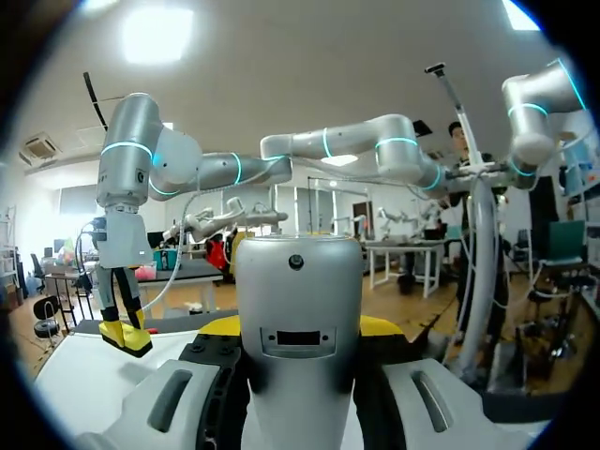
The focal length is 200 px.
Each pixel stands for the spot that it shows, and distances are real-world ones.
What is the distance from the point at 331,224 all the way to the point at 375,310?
300.7 cm

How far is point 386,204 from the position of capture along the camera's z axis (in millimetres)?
4441

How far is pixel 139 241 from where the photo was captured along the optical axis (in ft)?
0.669

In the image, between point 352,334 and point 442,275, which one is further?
point 442,275

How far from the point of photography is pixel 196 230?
133.0 cm

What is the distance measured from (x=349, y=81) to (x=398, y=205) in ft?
10.604

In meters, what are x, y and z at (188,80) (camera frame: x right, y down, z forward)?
(-1.228, -1.613, 1.365)

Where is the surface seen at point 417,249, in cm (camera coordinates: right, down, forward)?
(162.2, 25.7, 252.2)

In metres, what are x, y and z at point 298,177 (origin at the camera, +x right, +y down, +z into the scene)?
(-0.148, -1.314, 4.684)

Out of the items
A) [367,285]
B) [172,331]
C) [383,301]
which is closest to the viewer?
[172,331]

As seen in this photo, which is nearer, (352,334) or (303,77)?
(352,334)

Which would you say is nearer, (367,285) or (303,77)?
(303,77)

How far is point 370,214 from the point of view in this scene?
16.390 ft

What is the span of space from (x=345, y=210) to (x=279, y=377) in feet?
16.859

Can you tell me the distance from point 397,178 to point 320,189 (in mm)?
4389

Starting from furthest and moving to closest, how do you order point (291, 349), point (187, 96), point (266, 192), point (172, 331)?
point (266, 192)
point (187, 96)
point (172, 331)
point (291, 349)

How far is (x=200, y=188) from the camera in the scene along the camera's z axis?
0.435m

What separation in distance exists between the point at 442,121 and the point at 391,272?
2998 millimetres

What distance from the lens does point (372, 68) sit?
1456 millimetres

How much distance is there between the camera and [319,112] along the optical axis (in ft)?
7.765

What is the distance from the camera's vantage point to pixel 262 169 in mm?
566

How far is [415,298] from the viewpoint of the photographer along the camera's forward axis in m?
2.394

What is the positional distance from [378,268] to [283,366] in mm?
4545
